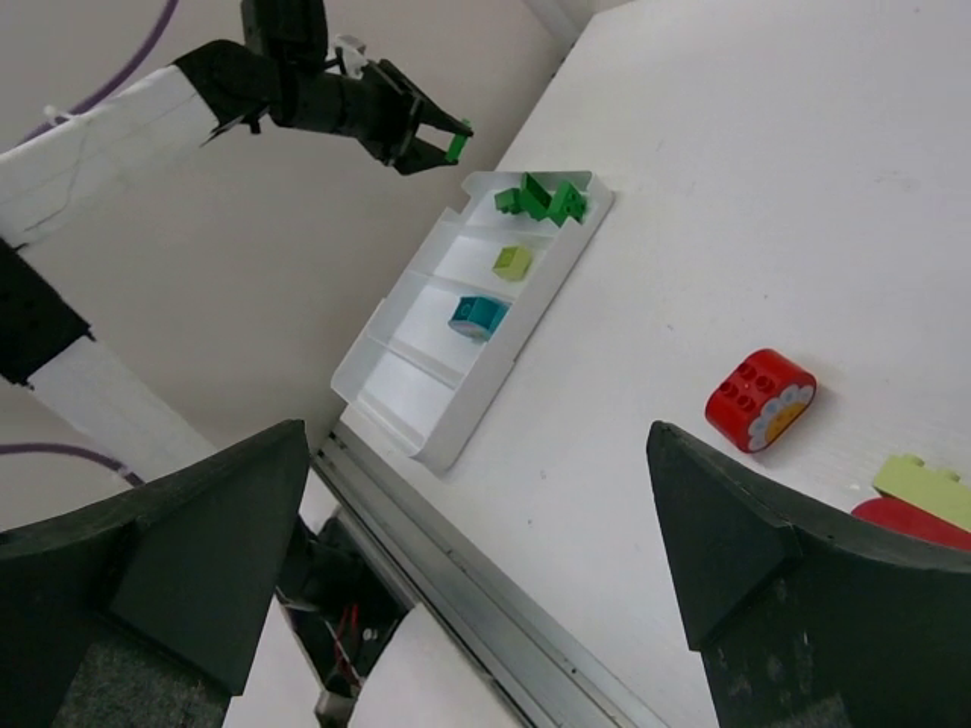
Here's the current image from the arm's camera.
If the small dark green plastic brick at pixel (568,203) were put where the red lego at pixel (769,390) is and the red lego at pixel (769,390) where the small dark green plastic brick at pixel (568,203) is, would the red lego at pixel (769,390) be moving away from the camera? yes
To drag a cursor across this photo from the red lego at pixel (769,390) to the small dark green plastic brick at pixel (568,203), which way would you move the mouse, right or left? left
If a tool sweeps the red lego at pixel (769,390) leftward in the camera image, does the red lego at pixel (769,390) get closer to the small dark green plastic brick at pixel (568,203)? yes
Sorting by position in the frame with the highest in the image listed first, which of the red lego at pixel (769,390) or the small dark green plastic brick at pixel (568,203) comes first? the small dark green plastic brick
